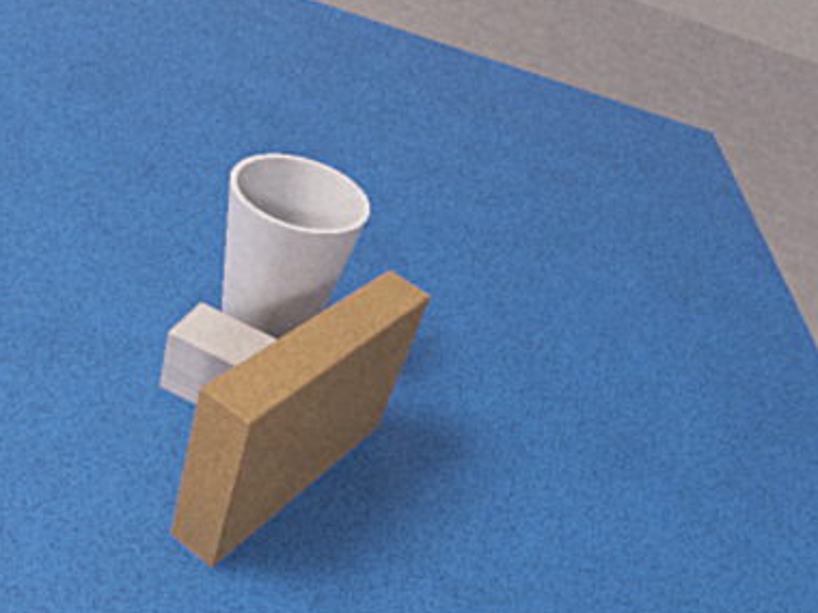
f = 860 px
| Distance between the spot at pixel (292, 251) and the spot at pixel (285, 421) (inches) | 4.5 inches |
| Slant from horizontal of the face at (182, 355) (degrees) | 90° |
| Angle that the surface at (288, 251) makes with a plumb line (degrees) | 6° |
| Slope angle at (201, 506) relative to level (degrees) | 90° |
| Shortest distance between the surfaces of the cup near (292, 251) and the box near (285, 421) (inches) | 1.2 inches |
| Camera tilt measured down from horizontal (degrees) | 34° |
